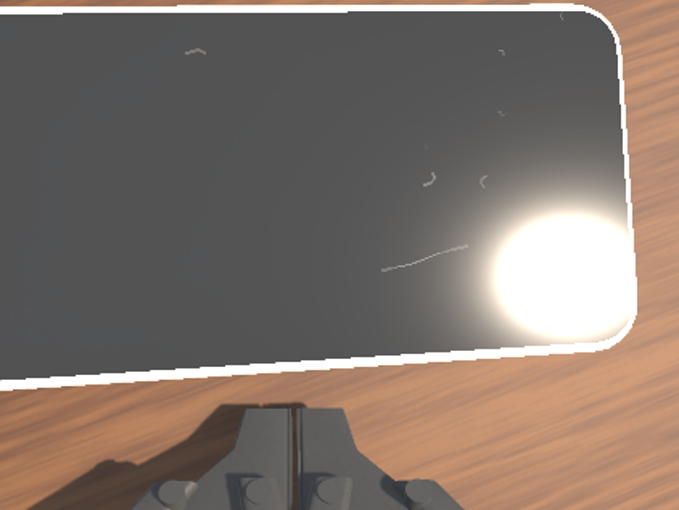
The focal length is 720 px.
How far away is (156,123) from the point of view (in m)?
0.139

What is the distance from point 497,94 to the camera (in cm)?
15.3

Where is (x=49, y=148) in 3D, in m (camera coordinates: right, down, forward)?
(-0.056, -0.020, 0.134)

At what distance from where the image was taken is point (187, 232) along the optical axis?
13.9 cm

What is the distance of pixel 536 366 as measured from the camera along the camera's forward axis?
0.160 meters

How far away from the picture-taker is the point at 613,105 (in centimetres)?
15.8

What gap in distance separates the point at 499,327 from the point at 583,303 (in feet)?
0.062

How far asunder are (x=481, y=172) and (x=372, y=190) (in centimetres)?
2.3

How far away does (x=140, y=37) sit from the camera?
0.139m

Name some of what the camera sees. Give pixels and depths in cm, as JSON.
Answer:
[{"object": "phone", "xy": [242, 190], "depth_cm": 14.1}]

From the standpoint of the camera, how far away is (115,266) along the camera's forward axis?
0.136m

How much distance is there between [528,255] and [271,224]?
0.177 feet

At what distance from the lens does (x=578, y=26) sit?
0.516 feet

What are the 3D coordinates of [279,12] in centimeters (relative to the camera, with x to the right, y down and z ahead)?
(-1.2, -4.9, 14.5)
